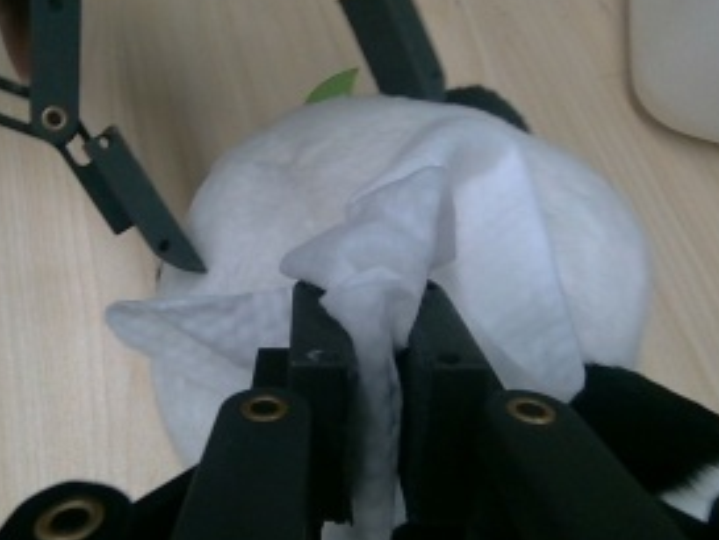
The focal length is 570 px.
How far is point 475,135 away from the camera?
0.12 metres

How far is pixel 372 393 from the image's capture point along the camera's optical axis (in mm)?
85

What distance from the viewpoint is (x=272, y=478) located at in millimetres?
57

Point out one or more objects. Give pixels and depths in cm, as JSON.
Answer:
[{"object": "plush", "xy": [588, 262], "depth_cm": 11.6}, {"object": "crumpled white wipe", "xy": [464, 235], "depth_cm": 11.0}]

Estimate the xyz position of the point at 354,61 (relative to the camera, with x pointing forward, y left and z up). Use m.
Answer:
(0.282, 0.003, 0.102)

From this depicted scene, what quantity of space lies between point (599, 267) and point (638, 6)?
241mm

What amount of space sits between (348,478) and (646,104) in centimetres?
27.1

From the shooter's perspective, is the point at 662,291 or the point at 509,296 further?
the point at 662,291

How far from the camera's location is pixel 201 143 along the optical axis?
24.9 cm

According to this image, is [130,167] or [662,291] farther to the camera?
[662,291]

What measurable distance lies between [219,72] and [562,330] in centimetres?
21.7

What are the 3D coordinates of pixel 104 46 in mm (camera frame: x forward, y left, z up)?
(261, 121, 107)

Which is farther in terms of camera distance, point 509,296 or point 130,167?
point 130,167

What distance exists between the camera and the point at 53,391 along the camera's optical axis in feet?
0.65

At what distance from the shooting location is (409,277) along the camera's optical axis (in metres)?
0.09

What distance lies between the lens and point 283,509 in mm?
53

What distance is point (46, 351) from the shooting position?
203 millimetres

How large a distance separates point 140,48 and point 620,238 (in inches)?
9.16
